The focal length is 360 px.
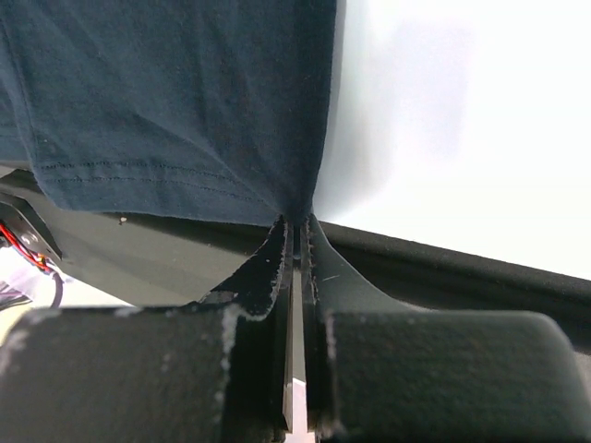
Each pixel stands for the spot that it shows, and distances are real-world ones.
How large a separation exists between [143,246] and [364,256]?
0.502ft

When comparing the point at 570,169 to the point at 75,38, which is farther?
the point at 75,38

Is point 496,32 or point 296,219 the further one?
point 296,219

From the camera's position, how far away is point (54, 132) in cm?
18.0

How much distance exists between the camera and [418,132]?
10.7 centimetres

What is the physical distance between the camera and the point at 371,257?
0.151 metres

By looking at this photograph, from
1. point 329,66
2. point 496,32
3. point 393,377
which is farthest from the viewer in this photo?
point 329,66

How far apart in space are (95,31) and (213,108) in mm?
56

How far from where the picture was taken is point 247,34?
0.113 metres

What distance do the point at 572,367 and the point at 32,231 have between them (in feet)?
1.243

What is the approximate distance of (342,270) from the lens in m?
0.084

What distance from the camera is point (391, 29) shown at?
9.4cm

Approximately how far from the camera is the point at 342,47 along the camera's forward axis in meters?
0.103

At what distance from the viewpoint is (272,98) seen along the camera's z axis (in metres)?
0.122

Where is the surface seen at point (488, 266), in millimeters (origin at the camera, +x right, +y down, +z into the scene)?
(66, 15, 125)

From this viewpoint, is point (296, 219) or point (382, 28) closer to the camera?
point (382, 28)

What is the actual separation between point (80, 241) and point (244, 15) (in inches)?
9.89

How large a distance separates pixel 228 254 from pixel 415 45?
13.0cm

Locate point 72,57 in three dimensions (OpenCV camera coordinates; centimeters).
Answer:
(-9.7, -7.1, 15.3)

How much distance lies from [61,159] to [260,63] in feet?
0.432

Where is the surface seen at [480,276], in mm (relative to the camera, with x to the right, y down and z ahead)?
(66, 19, 131)

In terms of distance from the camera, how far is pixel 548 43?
0.081 m

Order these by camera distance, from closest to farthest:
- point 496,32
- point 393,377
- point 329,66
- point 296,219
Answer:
1. point 393,377
2. point 496,32
3. point 329,66
4. point 296,219
